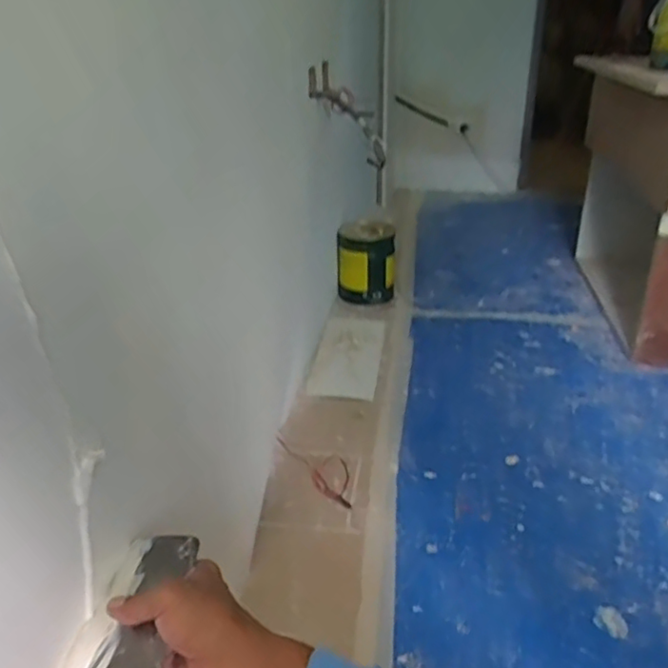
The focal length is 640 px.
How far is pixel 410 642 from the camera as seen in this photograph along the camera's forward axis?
2.815 ft

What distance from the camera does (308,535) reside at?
104.0cm

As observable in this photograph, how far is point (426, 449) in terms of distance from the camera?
123.0 cm

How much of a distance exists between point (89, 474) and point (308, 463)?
727 millimetres

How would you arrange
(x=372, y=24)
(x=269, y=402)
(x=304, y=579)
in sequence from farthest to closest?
(x=372, y=24) → (x=269, y=402) → (x=304, y=579)

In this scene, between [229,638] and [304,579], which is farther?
[304,579]

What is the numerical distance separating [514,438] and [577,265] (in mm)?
1086

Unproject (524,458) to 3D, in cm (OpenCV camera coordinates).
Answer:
(36.6, 23.8, 122.1)

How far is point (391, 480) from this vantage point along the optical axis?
116.2 centimetres

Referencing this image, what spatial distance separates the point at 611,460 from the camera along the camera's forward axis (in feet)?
3.926

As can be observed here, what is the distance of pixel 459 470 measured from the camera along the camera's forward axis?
3.839 feet

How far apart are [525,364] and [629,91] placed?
0.648 meters

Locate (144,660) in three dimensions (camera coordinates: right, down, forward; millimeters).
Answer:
(-132, 227, 442)

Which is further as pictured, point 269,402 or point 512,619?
point 269,402

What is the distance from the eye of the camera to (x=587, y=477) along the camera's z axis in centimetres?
117.3

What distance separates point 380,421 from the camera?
1.317 meters

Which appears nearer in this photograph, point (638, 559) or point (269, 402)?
point (638, 559)

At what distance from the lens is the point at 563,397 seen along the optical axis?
138.7cm

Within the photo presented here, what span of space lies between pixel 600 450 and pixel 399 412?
40.4 centimetres

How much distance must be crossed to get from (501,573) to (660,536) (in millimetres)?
300

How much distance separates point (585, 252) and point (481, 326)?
20.64 inches

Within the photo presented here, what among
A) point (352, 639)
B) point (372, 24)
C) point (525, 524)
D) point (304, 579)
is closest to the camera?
point (352, 639)

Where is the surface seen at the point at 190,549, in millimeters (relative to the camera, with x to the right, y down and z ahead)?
(-115, 173, 511)
